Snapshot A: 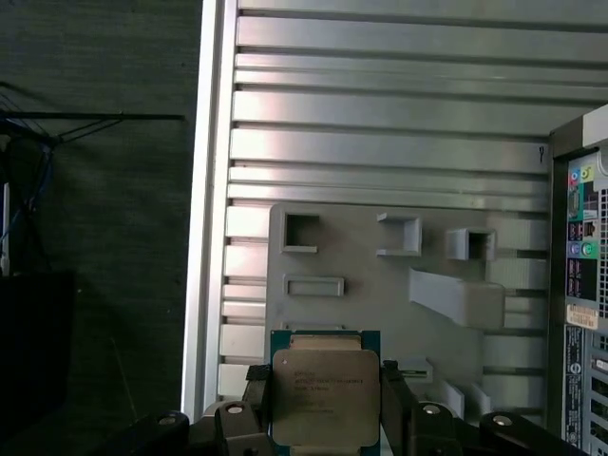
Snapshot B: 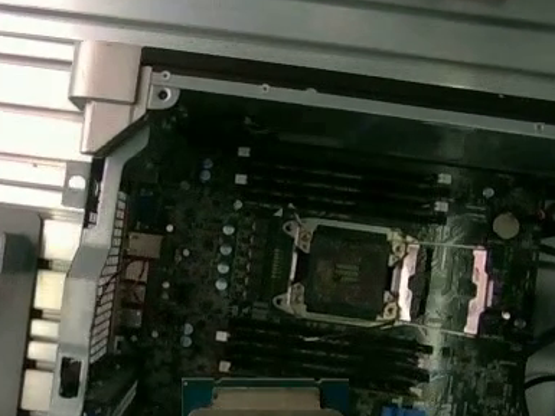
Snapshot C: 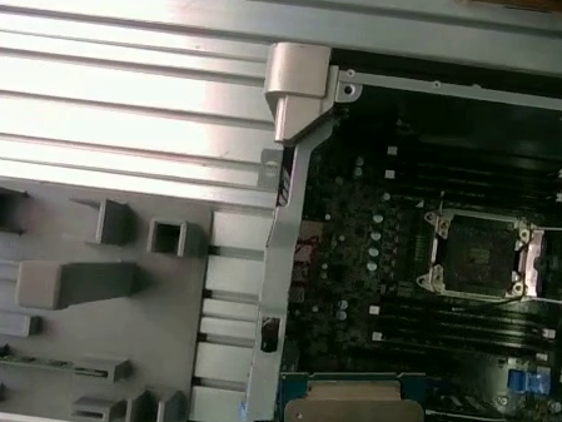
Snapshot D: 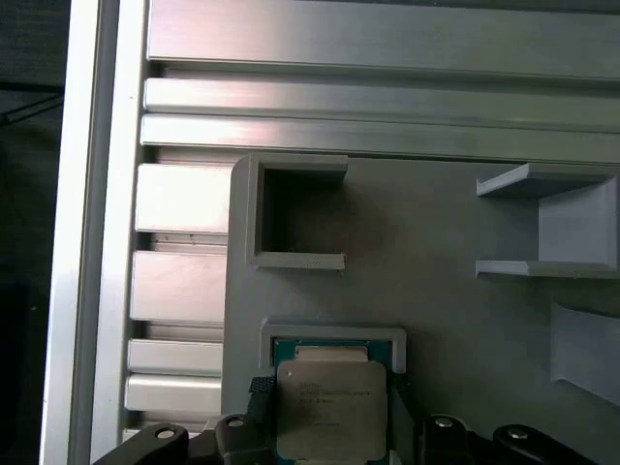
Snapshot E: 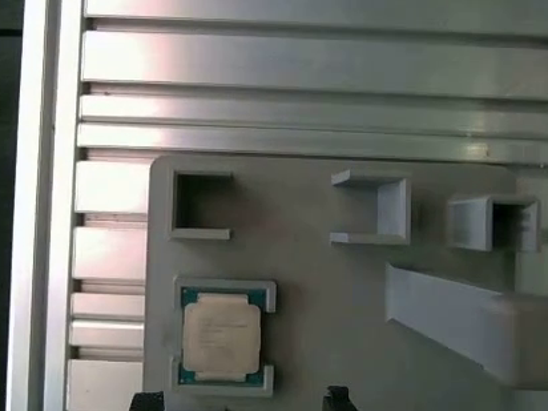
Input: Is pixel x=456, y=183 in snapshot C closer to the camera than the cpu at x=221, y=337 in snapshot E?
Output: Nope
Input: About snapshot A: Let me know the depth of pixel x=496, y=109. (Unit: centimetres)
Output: 38.9 cm
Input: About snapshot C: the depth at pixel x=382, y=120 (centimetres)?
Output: 38.8 cm
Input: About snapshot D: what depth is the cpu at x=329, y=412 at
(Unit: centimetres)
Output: 14.4 cm
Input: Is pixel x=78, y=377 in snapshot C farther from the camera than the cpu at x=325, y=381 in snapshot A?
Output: Yep
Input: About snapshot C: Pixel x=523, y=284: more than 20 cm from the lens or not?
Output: Yep
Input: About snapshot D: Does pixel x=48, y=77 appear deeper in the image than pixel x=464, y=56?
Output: Yep
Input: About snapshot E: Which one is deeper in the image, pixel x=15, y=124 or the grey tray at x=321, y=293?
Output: Pixel x=15, y=124
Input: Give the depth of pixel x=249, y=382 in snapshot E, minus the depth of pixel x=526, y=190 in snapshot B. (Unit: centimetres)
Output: -14.8 cm
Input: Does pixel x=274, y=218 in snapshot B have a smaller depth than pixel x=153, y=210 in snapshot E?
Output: Nope
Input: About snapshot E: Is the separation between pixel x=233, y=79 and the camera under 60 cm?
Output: Yep
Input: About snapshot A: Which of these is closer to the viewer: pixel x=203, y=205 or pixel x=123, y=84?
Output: Pixel x=203, y=205
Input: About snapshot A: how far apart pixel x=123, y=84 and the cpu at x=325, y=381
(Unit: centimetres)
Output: 140.5 cm
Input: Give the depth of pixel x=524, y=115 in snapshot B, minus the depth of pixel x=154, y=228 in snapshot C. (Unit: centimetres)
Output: -12.7 cm
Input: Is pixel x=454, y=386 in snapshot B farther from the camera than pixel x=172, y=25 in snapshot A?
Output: Nope
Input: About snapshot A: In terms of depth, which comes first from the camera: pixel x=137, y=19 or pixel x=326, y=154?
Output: Pixel x=326, y=154
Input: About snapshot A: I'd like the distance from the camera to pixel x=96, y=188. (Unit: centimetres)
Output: 125.7 cm
